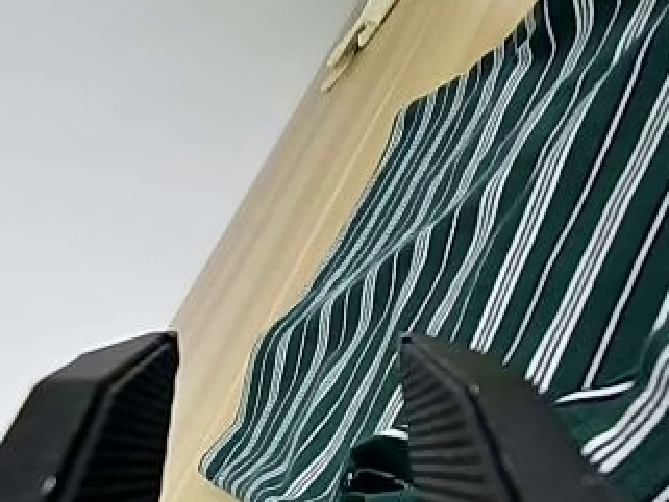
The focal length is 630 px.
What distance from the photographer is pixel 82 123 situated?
0.759 metres

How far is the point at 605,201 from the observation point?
0.703 feet

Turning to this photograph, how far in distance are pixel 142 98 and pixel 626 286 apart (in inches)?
29.10

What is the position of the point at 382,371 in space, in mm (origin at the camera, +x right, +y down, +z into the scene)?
(21, 53, 278)

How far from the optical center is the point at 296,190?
25.86 inches

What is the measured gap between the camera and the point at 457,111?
389 mm

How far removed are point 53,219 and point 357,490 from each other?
63.6 cm

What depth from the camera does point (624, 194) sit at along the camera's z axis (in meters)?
0.207

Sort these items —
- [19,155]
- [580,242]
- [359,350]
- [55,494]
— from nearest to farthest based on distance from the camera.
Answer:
[55,494], [580,242], [359,350], [19,155]

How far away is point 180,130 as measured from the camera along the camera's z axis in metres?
0.828

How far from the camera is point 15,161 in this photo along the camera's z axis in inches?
27.94

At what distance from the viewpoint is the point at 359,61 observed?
810 mm

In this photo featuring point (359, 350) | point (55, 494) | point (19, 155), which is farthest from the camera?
point (19, 155)

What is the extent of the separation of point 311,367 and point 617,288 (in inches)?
8.10

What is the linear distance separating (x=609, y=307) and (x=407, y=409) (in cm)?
10.4

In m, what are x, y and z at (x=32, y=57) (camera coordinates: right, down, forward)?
(-0.368, -0.236, 0.746)

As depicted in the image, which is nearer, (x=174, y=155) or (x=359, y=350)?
(x=359, y=350)

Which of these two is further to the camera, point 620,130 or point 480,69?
point 480,69

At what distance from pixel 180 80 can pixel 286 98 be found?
16.5 centimetres

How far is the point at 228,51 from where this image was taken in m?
0.895

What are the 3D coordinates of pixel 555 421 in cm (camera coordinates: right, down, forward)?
(2.4, 1.9, 7.2)

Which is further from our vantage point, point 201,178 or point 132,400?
point 201,178

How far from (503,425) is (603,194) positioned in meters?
0.166
